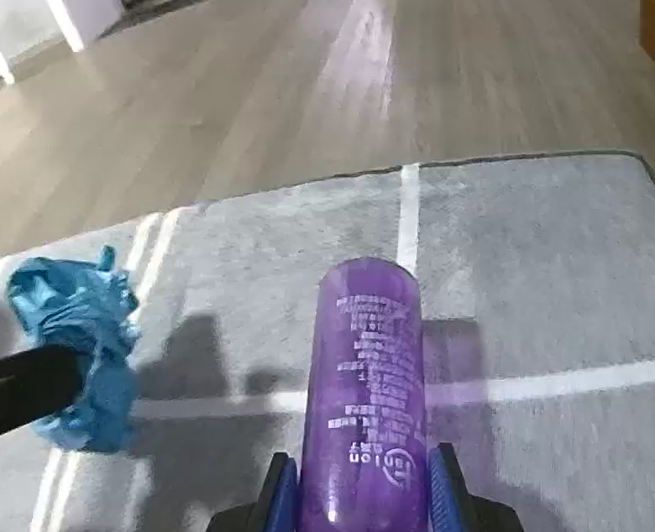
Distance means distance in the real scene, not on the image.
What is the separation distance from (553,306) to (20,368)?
161mm

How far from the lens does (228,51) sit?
1.10m

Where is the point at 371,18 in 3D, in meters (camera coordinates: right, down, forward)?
(0.084, -0.533, 1.015)

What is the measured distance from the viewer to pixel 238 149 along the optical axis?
0.76 m

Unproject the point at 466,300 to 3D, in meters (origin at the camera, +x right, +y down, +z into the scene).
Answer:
(0.047, 0.011, 0.170)

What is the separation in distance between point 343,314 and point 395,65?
78.0cm

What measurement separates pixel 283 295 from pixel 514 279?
0.09 metres

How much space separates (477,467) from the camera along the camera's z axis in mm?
130

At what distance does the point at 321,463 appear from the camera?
0.366 feet

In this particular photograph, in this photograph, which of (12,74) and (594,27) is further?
(12,74)

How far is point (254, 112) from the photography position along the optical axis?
32.68 inches

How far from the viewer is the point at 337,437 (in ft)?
0.38

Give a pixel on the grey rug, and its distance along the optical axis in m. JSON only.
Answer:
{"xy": [575, 305], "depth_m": 0.156}

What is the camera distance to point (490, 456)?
0.13m

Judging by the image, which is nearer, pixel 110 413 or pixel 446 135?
pixel 110 413

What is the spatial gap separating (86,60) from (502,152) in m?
1.51

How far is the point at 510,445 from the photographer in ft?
0.43
